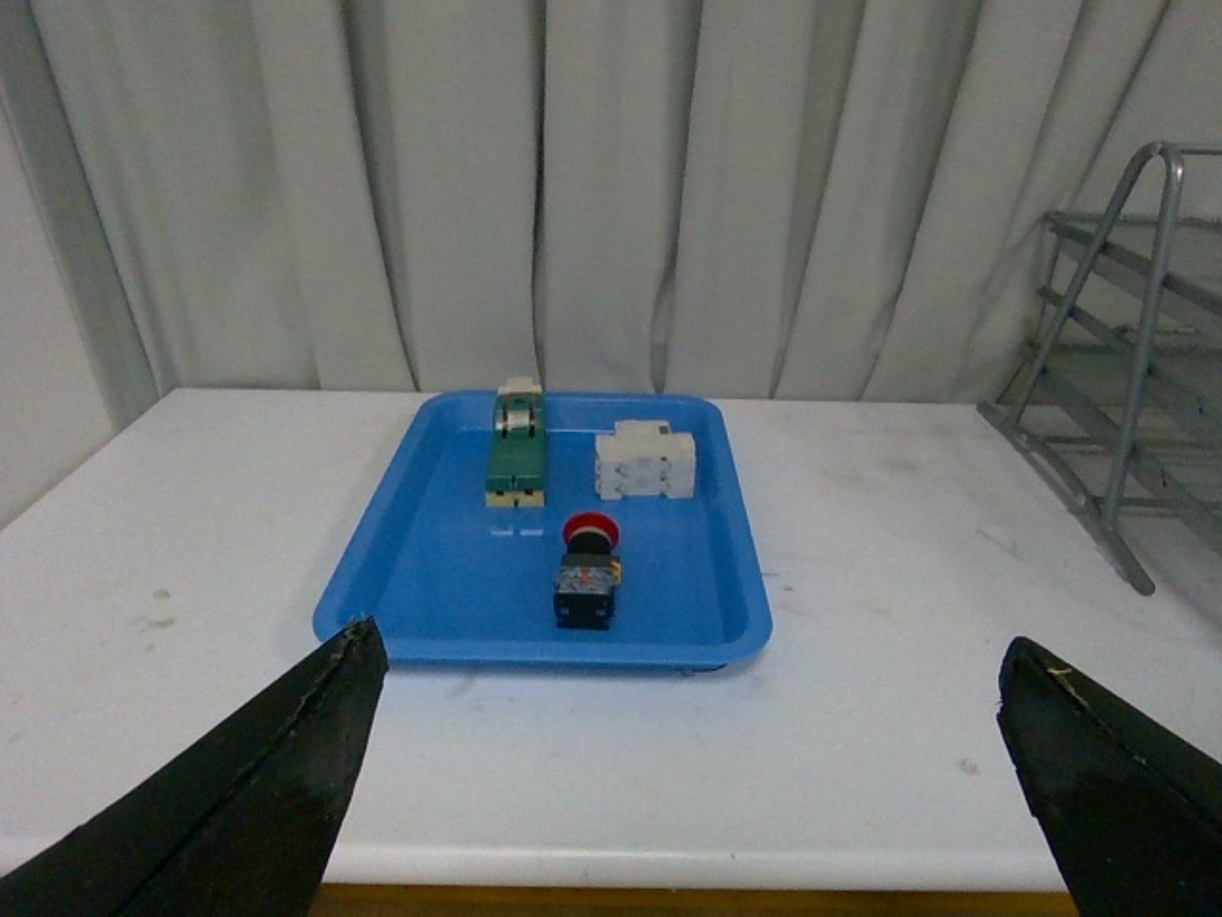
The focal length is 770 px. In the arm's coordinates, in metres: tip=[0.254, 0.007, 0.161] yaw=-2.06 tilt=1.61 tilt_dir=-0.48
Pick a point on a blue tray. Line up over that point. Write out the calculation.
Blue tray: at (447, 574)
Spot straight below the gripper: below the image
Error right in the image ≈ -0.113 m
Error up in the image ≈ 0.342 m
Image right, in the arm's axes = (cos(yaw), sin(yaw)) = (cos(-2.06), sin(-2.06)) = (-0.470, -0.883)
Image up, in the arm's axes = (-sin(yaw), cos(yaw)) = (0.883, -0.470)
Move = error right × image right + error up × image up = -0.113 × (-0.470, -0.883) + 0.342 × (0.883, -0.470) = (0.355, -0.061) m
Target = tip + move = (0.254, 0.007) + (0.355, -0.061) = (0.609, -0.054) m
Length of the move = √(0.355² + (-0.061)²) = 0.360 m
Already lined up (within 0.02 m)? 0.360 ≥ 0.02, so no
